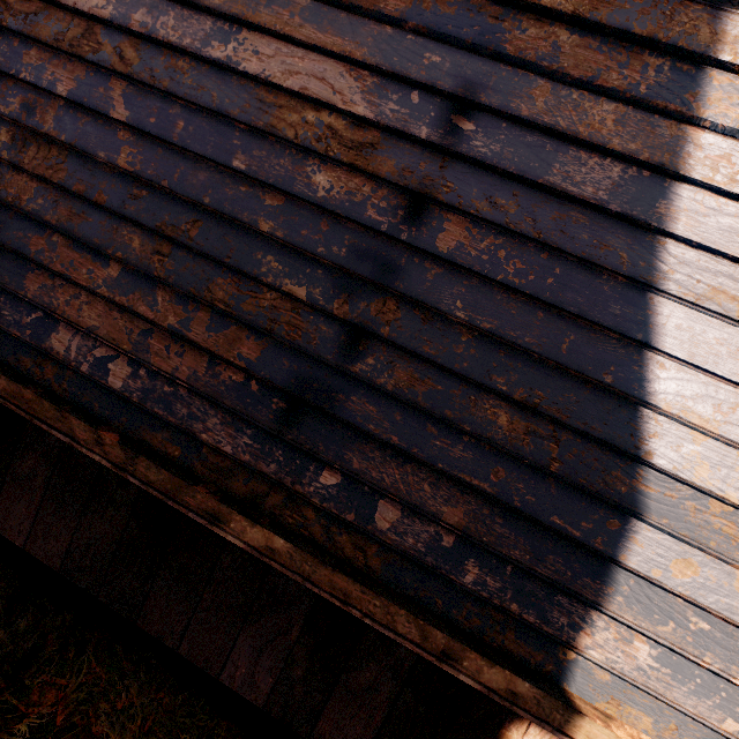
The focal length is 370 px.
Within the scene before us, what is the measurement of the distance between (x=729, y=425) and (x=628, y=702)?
1.23m

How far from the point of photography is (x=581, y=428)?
154 centimetres

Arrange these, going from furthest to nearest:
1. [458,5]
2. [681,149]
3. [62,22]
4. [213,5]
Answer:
[62,22] → [213,5] → [458,5] → [681,149]

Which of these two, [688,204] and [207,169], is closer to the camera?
[688,204]

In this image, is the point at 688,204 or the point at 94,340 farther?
the point at 94,340

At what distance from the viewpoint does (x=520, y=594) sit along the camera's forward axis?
1.62m

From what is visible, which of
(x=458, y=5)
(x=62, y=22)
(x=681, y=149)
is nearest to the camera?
(x=681, y=149)

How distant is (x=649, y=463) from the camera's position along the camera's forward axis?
150 cm

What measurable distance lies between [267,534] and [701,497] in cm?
184

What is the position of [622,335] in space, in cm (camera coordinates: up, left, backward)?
(14, -103, -151)

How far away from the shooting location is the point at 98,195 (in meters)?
1.92

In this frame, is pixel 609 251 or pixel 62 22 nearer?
pixel 609 251

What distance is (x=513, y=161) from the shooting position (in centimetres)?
156

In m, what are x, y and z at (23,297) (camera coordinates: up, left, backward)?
(0.40, 1.90, -2.03)

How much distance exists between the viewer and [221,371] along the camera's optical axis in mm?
1846

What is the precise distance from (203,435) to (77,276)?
110 centimetres

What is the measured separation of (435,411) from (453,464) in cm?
25

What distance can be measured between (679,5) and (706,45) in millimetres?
196

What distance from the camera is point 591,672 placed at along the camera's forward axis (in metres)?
1.59

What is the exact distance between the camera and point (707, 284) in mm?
1450

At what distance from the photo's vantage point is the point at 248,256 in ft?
5.87

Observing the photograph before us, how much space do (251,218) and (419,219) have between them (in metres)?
0.80

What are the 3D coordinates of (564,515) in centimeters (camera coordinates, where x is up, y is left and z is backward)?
(-62, -83, -158)
